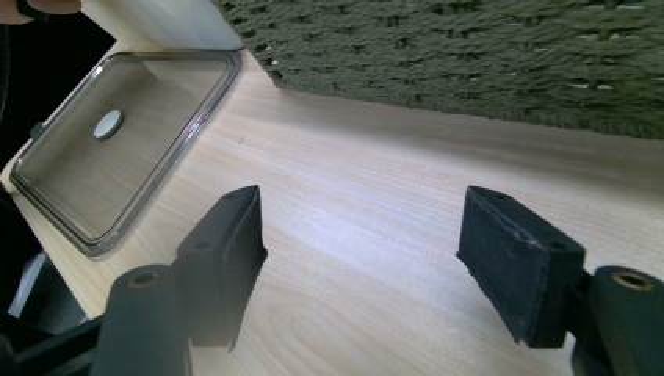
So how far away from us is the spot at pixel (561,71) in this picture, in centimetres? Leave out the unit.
12.0
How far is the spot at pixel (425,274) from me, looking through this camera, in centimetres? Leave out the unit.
13.9
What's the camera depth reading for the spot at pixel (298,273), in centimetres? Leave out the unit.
16.7
